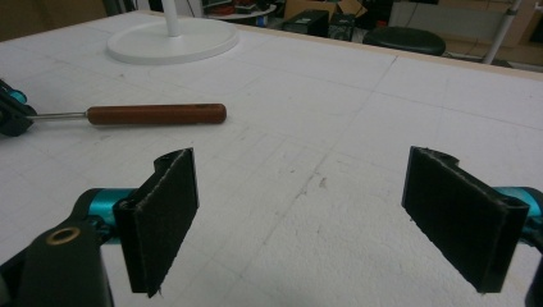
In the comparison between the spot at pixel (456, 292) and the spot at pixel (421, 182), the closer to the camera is the spot at pixel (421, 182).
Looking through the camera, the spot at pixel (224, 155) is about 229 mm away.
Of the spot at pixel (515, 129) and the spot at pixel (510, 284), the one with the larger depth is the spot at pixel (515, 129).
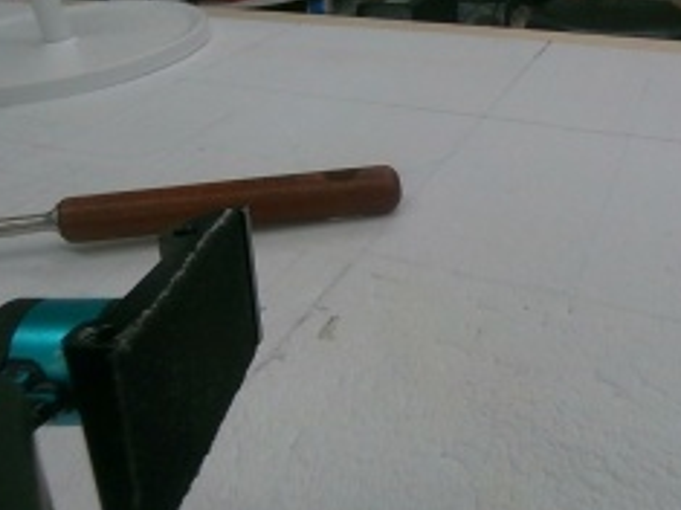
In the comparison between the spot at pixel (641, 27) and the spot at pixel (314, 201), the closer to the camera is the spot at pixel (314, 201).
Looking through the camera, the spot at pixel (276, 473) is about 157 mm away.
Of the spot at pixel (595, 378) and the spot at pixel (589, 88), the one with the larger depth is the spot at pixel (589, 88).
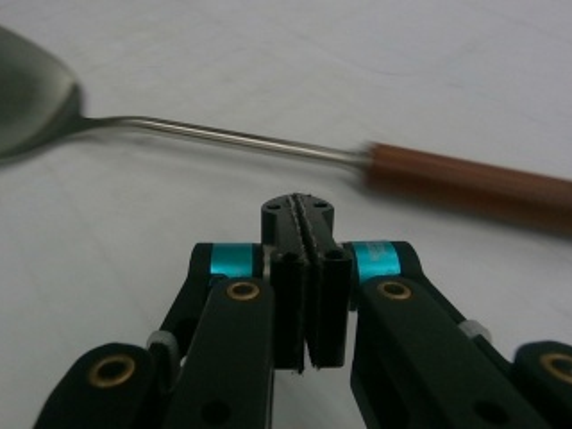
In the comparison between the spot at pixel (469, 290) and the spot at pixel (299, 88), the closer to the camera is the spot at pixel (469, 290).
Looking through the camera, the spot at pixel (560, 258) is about 137 mm away.
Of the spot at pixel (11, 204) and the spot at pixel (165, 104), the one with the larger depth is the spot at pixel (165, 104).
